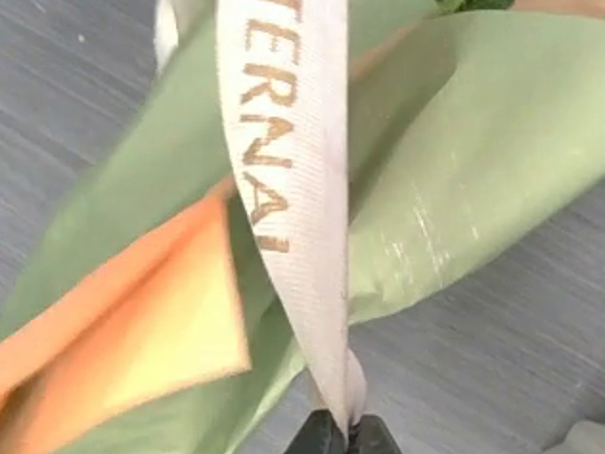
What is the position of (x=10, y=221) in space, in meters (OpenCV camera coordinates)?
(-0.156, -0.002, 0.458)

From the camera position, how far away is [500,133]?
338 millimetres

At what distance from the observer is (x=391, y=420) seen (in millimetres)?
427

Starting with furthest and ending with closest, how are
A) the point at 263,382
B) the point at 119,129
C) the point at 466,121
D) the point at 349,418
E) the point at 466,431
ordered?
the point at 119,129 > the point at 466,431 > the point at 263,382 > the point at 466,121 > the point at 349,418

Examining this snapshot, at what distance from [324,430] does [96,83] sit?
1.205ft

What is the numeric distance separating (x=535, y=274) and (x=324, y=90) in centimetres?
32.2

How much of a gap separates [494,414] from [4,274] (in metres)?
0.272

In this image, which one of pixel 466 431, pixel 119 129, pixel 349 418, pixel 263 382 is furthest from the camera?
pixel 119 129

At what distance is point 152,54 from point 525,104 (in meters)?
0.213

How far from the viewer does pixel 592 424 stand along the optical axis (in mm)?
408

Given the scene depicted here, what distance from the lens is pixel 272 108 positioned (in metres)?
0.127

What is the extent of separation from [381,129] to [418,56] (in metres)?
0.033

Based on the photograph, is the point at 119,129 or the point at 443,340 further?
the point at 119,129

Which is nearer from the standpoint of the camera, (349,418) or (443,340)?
(349,418)

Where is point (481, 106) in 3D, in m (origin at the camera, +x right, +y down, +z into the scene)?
(0.073, -0.048, 0.340)

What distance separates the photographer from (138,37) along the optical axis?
1.511 feet

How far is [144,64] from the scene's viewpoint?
1.505 ft

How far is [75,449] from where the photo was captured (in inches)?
16.06

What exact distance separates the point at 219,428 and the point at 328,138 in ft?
0.950

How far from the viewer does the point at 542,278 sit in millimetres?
425

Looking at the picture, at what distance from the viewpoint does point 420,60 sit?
0.347 meters

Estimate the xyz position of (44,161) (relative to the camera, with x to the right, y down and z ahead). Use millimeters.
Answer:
(-136, -33, 459)

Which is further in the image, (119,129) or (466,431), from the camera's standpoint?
(119,129)
